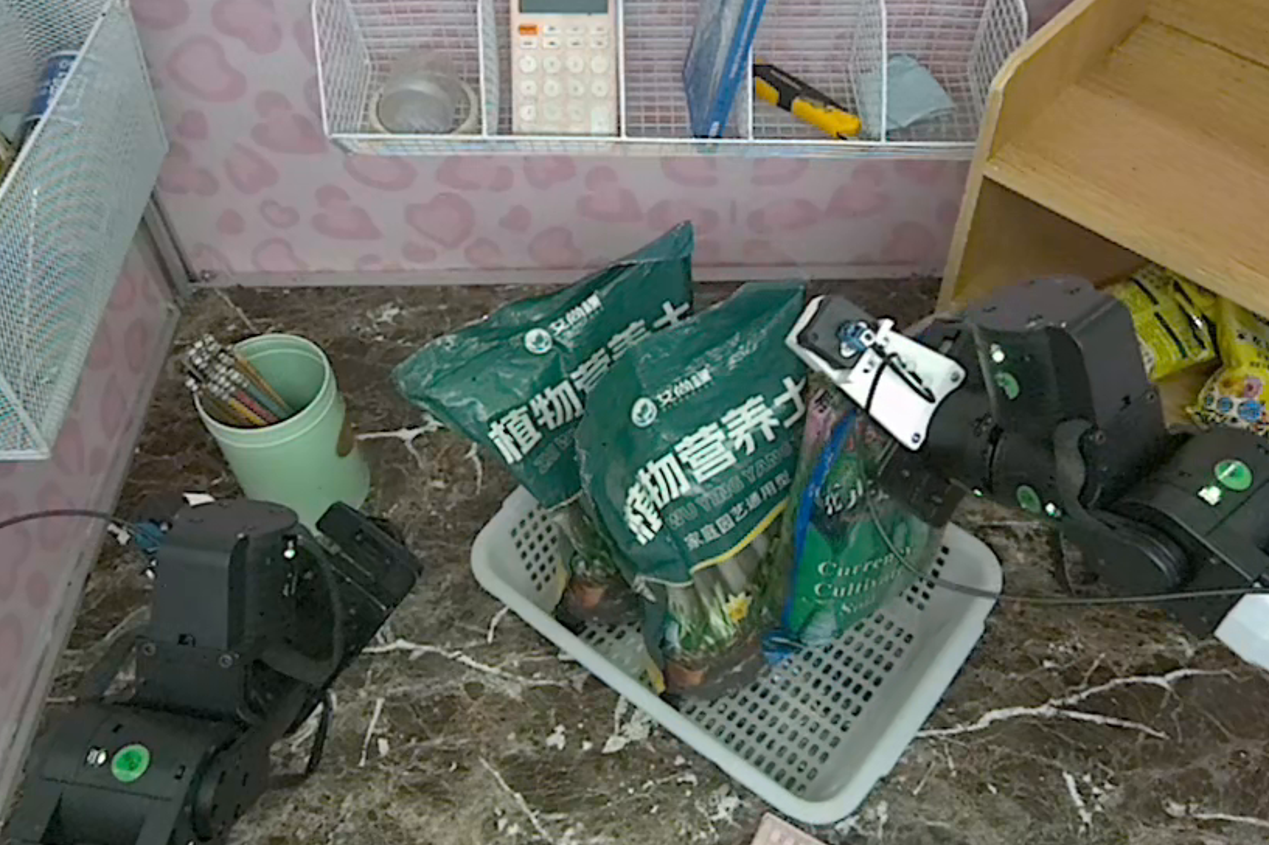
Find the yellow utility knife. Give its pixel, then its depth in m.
(808, 103), 0.986 m
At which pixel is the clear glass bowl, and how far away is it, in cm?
(401, 106), 98.4 cm
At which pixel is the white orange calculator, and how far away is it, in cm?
(563, 30), 95.5 cm
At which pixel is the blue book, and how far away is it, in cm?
(729, 19), 88.1 cm
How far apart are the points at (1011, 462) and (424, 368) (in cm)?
40.8
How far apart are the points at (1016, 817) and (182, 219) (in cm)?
97.6
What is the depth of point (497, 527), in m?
0.923
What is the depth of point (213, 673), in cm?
52.8
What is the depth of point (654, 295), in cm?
84.1
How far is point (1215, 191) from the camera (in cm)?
84.0
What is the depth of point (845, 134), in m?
0.974
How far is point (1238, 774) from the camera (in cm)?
89.1
